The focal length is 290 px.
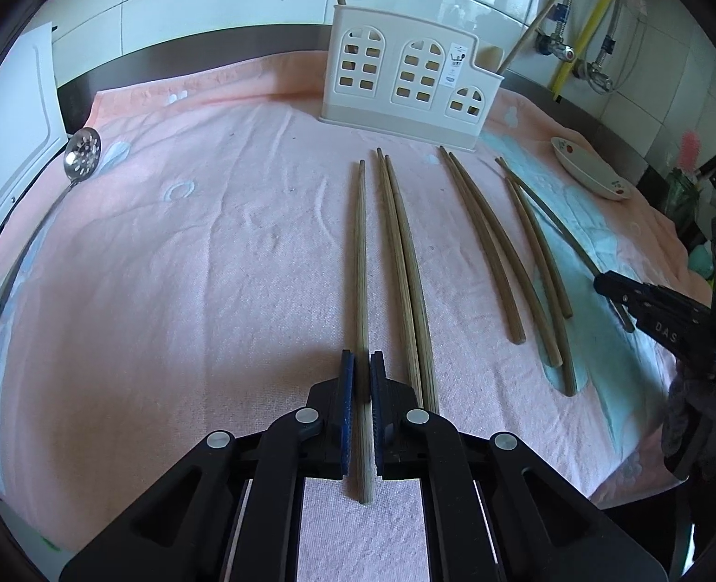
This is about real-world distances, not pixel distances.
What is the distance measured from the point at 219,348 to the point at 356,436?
2.88 inches

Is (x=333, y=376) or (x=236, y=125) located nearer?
(x=333, y=376)

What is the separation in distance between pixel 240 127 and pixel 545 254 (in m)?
0.321

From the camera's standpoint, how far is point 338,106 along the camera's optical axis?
266mm

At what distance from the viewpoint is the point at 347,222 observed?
0.600 ft

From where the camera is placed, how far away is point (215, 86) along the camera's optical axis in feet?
0.924

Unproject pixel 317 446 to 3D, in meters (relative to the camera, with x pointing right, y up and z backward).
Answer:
(-0.010, -0.040, -0.065)

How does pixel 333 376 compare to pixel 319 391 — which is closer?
pixel 319 391

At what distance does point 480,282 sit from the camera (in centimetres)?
17.0

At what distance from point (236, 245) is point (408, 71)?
0.792ft

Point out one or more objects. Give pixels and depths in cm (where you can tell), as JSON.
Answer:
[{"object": "pink towel", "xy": [197, 276], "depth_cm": 14.1}, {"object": "slotted metal spoon", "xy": [83, 151]}, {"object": "white utensil holder", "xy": [406, 95], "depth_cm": 24.8}]

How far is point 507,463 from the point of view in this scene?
0.052 meters

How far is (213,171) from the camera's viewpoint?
0.198m

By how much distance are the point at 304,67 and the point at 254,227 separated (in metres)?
0.293

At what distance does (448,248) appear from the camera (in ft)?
0.601

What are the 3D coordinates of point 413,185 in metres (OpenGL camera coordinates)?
(0.046, 0.088, -0.224)

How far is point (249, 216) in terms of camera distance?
0.173 metres
